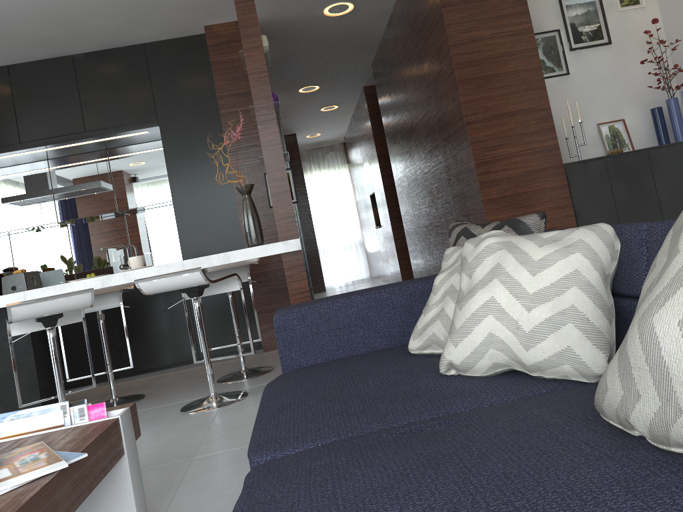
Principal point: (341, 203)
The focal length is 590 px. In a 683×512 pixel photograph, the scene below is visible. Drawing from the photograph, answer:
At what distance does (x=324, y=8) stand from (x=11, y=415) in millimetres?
3819

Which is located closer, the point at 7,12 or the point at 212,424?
the point at 212,424

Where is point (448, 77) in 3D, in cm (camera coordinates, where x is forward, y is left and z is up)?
(381, -69, 82)

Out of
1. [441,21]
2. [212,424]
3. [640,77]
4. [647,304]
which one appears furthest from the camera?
[640,77]

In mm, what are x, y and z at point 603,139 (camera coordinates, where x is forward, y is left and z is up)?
(4107, -1825, 445)

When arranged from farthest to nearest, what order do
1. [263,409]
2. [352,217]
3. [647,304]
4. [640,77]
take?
[352,217], [640,77], [263,409], [647,304]

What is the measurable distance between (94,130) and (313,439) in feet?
13.1

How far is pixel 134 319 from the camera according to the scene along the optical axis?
177 inches

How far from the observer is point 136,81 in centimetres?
465

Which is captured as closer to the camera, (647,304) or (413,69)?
(647,304)

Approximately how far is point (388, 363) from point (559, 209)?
233 centimetres

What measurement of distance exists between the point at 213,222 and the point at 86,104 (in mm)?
1358

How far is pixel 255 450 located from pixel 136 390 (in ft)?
9.72

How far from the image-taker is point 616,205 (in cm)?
370

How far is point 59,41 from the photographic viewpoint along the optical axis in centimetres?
435

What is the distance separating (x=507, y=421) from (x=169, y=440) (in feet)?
6.25

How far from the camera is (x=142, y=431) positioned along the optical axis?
2.79 metres

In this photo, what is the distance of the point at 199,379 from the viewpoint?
384 cm

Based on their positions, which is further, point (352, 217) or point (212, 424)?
point (352, 217)

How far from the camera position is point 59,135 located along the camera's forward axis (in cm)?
457

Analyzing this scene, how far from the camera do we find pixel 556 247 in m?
1.39

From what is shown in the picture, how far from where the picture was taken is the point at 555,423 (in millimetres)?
1014

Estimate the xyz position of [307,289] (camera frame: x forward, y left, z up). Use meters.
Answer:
(3.10, 0.18, -0.45)
